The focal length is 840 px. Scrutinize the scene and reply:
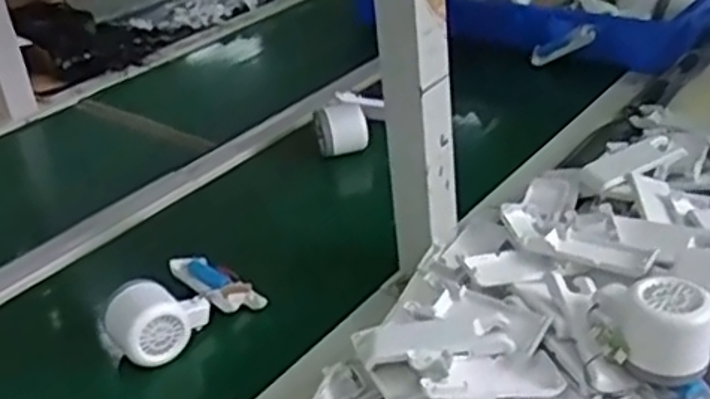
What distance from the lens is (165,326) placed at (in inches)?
27.03

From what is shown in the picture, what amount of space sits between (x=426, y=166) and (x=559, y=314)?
163mm

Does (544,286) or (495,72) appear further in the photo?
(495,72)

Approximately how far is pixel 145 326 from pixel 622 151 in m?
0.46

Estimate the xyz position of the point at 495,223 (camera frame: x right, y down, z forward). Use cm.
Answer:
(12.6, 2.1, 75.6)

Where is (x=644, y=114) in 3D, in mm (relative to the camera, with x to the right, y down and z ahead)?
(321, -94, 925)

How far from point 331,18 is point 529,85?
32.5 centimetres

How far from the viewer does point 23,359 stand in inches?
38.97

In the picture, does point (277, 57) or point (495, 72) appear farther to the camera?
point (277, 57)

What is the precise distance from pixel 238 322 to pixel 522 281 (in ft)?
0.85

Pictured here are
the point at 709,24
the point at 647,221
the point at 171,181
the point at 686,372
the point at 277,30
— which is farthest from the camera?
the point at 277,30

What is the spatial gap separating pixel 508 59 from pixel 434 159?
1.561 feet

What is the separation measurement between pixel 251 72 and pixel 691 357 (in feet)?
3.04

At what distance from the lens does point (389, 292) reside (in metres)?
0.75

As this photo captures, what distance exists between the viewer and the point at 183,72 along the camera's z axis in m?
1.25

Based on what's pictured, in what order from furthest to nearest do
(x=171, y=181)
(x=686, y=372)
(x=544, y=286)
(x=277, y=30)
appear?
(x=277, y=30) > (x=171, y=181) > (x=544, y=286) > (x=686, y=372)

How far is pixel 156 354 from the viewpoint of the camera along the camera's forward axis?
2.230 feet

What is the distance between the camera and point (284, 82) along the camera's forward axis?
4.338 feet

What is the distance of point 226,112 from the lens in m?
1.31

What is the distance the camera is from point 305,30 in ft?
4.20

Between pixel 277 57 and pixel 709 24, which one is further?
pixel 277 57

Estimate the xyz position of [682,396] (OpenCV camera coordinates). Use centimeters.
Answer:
(21.5, 13.0, 55.1)

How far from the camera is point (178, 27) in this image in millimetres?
1309
